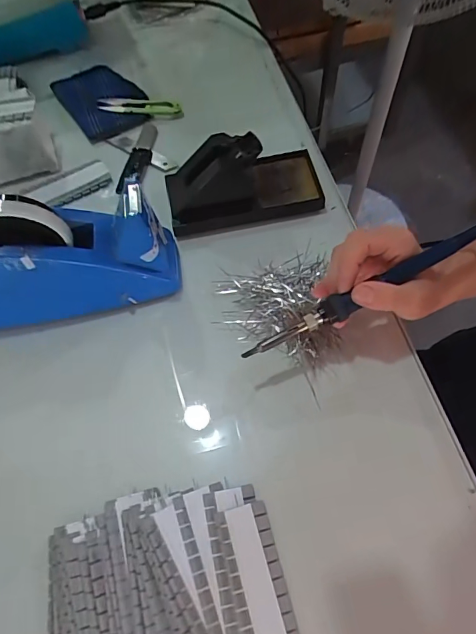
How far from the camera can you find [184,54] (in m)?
0.622

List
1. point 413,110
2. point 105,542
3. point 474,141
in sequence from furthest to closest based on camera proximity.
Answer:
point 474,141 > point 413,110 > point 105,542

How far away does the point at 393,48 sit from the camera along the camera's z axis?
913 mm

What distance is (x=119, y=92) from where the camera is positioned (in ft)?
1.743

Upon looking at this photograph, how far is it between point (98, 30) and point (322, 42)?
77.7 cm

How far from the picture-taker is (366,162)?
45.36 inches

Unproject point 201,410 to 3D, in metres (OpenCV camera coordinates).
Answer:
(-0.031, 0.080, 0.369)

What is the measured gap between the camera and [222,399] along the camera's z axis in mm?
374

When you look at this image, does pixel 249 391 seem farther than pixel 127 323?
No

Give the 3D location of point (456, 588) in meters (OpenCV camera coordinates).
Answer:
(0.154, 0.192, 0.304)

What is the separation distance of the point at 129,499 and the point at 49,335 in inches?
6.88

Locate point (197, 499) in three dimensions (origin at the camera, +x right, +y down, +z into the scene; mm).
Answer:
(-31, 139, 327)

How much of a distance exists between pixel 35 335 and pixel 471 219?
1.639 meters

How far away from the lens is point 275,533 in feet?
1.056

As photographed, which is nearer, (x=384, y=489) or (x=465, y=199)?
(x=384, y=489)

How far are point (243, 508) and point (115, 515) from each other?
0.316ft

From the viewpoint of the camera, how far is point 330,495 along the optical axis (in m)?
0.338

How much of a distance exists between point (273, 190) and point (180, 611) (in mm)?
383

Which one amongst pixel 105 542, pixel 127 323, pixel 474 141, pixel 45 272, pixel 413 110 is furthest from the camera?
pixel 474 141

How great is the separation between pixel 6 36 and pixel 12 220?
382 millimetres

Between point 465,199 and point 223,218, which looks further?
point 465,199

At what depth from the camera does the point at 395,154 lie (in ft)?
4.452

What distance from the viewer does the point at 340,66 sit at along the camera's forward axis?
124.7 centimetres
